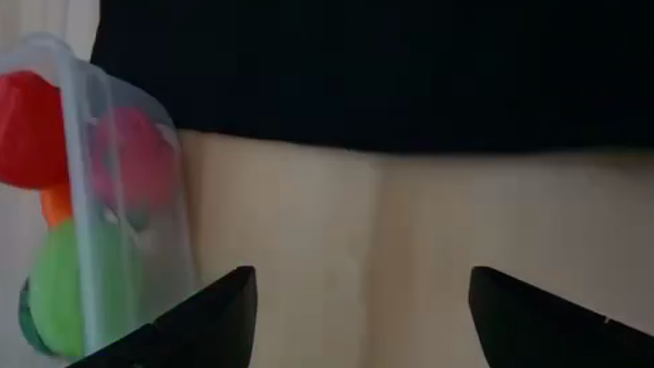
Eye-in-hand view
What's the distance from my viewpoint to the light green rounded toy fruit at 54,278? Tell me briefly.

I'd say 7.7 inches.

Do I correct left or right to get aligned with the light green rounded toy fruit at 54,278? Tell me briefly.

Left, no doubt.

